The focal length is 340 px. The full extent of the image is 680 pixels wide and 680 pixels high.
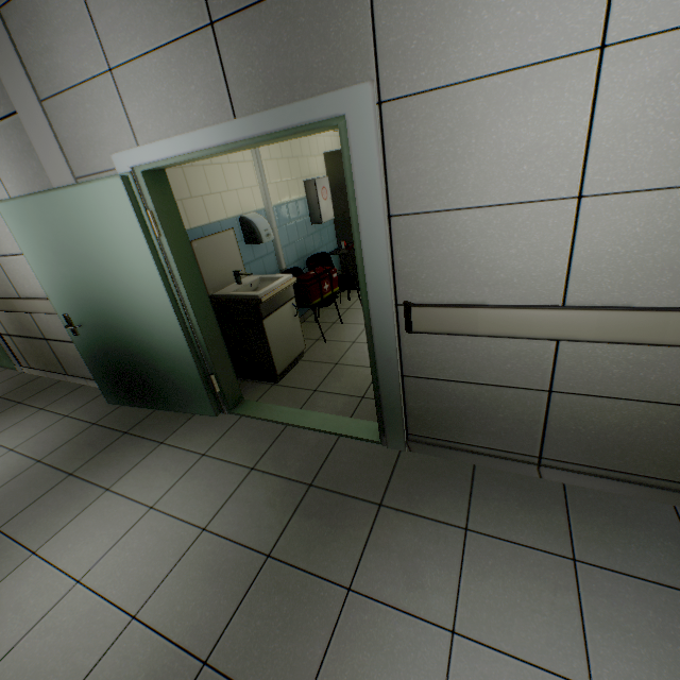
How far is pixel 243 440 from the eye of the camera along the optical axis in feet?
9.29

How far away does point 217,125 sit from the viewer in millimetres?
1871

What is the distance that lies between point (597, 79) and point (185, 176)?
2.96 metres

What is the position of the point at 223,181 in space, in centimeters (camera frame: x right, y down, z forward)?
(-117, -160, 341)

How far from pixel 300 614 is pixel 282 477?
875 mm

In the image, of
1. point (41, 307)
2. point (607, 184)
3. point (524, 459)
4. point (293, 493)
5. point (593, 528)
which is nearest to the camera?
point (607, 184)

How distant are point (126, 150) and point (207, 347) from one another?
1.48m

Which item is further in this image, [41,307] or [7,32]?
[41,307]

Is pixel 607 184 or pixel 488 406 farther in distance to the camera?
pixel 488 406

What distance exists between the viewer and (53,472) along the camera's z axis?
9.32ft

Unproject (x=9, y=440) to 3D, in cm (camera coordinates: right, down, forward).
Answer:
(-328, 99, 337)

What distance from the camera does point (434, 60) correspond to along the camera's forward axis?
138cm

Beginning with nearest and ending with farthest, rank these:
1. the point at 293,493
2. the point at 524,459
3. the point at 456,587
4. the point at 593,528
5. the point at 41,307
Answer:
the point at 456,587 → the point at 593,528 → the point at 524,459 → the point at 293,493 → the point at 41,307

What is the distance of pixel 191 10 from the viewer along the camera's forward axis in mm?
1675

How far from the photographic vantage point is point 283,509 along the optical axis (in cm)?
218

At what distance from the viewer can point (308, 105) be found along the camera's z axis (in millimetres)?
1632

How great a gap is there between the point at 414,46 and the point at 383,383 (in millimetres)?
1710

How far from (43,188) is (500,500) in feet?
13.5

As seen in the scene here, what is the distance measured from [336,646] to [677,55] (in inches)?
102

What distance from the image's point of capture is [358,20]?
4.68 ft

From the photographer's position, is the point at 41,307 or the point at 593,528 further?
the point at 41,307

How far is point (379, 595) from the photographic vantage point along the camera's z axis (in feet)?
5.46

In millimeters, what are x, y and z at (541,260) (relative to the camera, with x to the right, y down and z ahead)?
(926, -364, 1563)
